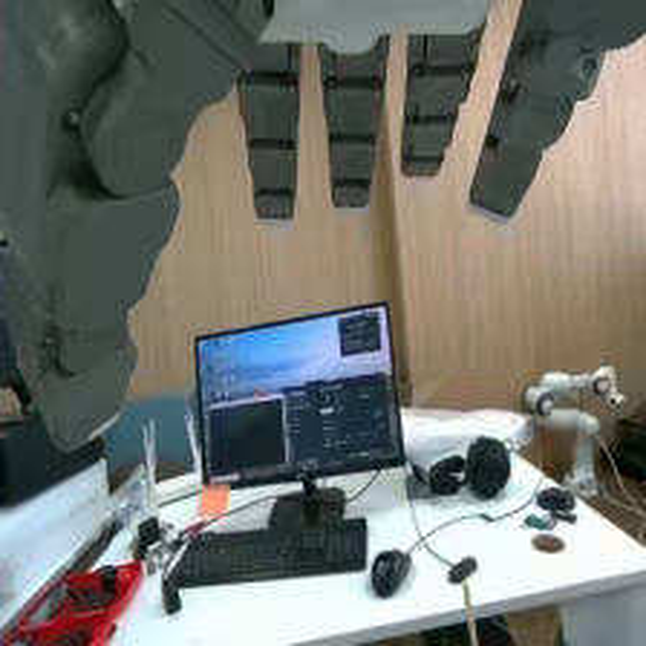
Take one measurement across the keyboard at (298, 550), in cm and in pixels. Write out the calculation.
Real size ≈ 43.0 cm
Opposite edges: (179, 562), (365, 544)
Size in the image = √((365 − 179)² + (562 − 544)²) = 187 px
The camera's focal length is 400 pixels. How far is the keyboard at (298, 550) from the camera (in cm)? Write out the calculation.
Distance from the camera = focal length × real size / size in the image = 400 × 43.0 / 187 = 92.0 cm
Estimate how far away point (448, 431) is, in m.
1.097
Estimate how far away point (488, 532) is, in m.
0.849
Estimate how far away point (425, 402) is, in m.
2.238
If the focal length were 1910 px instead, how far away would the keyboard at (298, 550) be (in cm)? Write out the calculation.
Distance from the camera = focal length × real size / size in the image = 1910 × 43.0 / 187 = 439.2 cm
